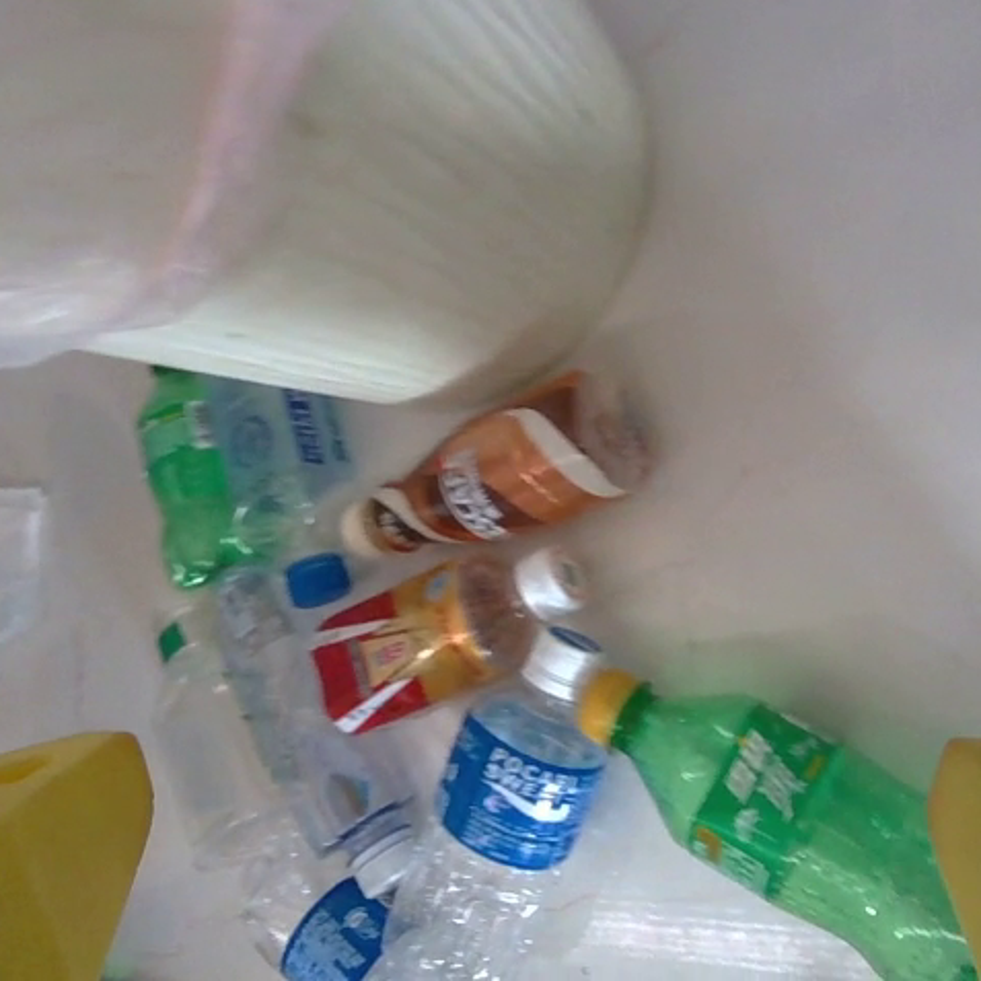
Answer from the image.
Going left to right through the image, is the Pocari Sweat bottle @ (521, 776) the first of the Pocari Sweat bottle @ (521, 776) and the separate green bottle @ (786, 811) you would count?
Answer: yes
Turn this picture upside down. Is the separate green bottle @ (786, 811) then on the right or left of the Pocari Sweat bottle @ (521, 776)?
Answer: left
